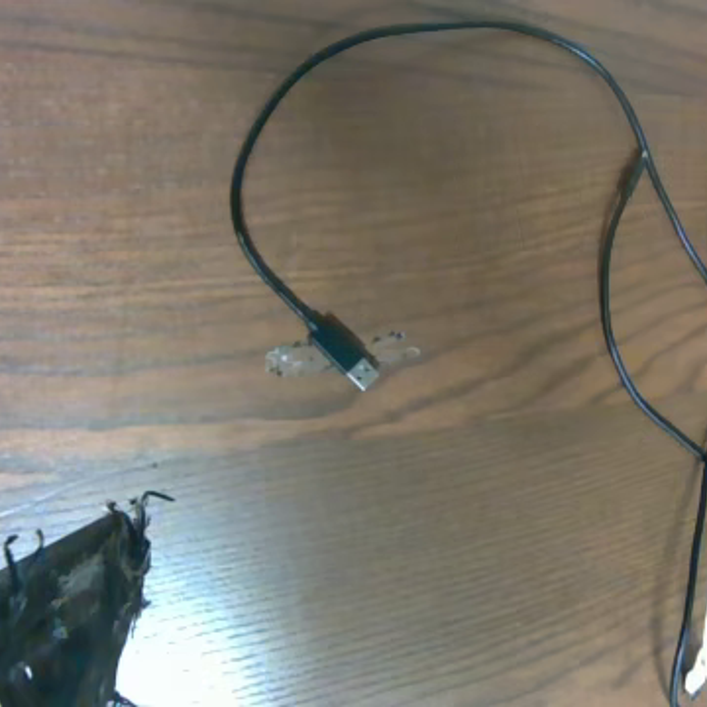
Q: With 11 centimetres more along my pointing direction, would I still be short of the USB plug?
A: yes
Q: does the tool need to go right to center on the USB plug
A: no
